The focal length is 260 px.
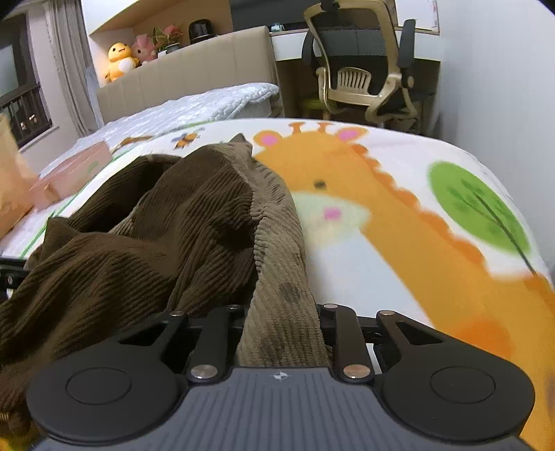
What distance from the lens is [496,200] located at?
0.743 feet

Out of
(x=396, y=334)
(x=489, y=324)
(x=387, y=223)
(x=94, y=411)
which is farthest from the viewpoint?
(x=387, y=223)

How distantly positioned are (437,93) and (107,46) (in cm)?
245.1

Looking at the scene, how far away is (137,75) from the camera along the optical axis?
4.289 ft

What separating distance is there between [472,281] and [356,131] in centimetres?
28.5

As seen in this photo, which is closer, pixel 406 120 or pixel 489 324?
pixel 489 324

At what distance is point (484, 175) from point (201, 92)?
1.489 meters

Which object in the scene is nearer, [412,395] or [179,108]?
[412,395]

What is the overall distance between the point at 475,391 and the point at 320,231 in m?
0.183

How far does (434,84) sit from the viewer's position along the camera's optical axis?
42.27 inches

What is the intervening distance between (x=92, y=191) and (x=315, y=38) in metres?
1.168

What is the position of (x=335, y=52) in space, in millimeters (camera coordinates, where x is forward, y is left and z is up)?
(1043, -275, 923)

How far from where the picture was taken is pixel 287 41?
1.097 metres

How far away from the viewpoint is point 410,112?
93.8 centimetres

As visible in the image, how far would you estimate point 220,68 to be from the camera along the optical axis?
3.952 feet

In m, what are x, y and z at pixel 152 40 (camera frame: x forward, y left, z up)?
(1.515, 1.085, 1.645)

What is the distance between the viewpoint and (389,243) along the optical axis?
190mm

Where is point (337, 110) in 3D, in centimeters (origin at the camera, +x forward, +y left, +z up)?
(115.7, -27.7, 62.3)

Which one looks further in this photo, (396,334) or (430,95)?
(430,95)

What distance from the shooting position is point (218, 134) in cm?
45.8

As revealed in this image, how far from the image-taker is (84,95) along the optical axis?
70.03 inches

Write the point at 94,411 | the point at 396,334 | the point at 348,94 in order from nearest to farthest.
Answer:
the point at 94,411 → the point at 396,334 → the point at 348,94

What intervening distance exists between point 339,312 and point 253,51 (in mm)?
1445
